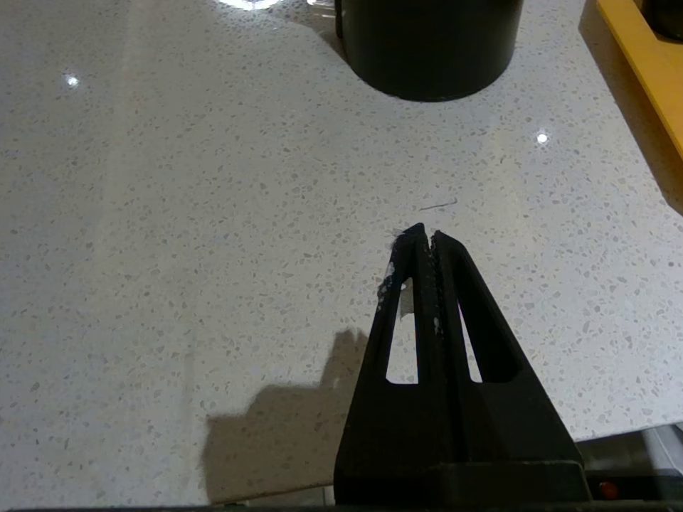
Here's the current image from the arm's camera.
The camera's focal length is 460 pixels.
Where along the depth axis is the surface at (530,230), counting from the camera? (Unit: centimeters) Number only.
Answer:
27.9
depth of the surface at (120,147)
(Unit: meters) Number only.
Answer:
0.339
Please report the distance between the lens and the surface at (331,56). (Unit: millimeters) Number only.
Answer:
360
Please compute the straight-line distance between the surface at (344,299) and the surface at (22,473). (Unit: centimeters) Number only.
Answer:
18.5
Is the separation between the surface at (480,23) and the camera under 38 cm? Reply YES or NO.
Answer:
YES
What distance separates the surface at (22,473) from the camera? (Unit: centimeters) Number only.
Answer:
24.8
